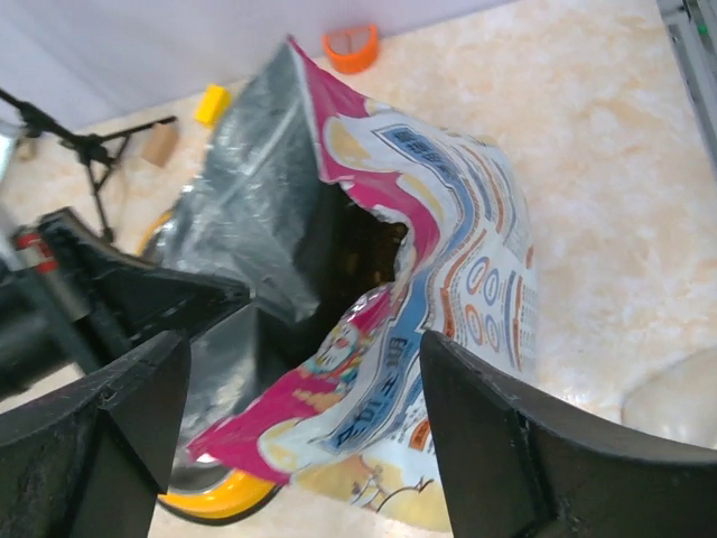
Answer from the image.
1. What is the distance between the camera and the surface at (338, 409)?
23.8 cm.
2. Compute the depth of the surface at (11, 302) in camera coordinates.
22.3 cm.
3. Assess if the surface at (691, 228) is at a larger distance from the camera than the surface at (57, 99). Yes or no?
No.
